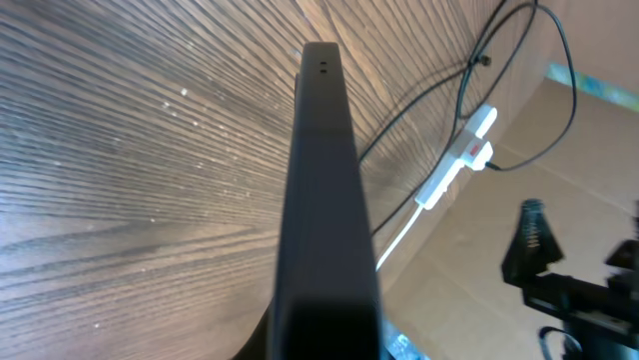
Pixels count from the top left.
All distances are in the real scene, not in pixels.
I'm wondering how far pixel (343, 134) is from pixel (615, 88).
Just about 100.5 cm.
I'm trying to tell which is farther from the camera, pixel (408, 56) or pixel (469, 207).
Farther: pixel (469, 207)
How far does pixel (615, 88) lie from the point of view of this shot?
Maybe 76.5 cm.
Which object has the greater depth, pixel (502, 69) or pixel (343, 134)?
Probably pixel (502, 69).
So how far away from us is pixel (153, 111) in this picture?
I'd say 15.4 cm.
I need to know if pixel (570, 52) is closer than 40 cm to the camera. Write 1 for yes and 0 for no.
0
